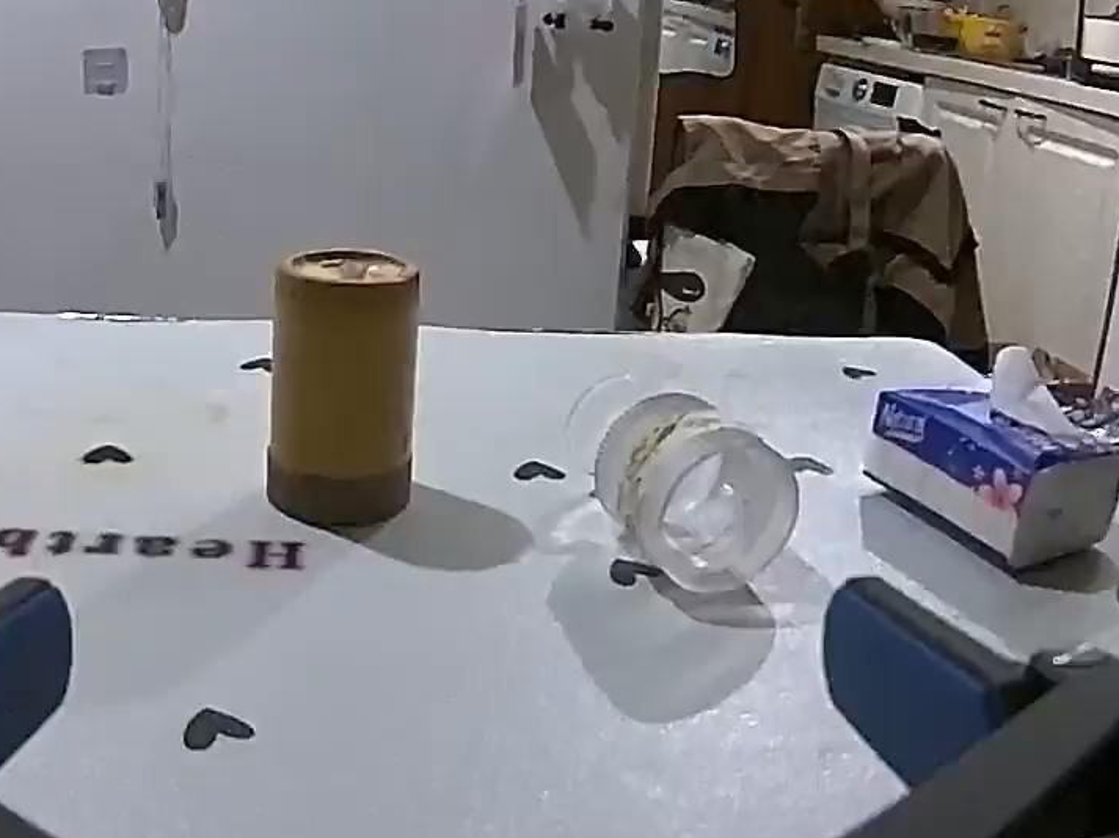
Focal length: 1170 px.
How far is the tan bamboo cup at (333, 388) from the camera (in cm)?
54.5
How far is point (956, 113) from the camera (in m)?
2.542
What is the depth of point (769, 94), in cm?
343.1
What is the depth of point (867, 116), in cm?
295.2
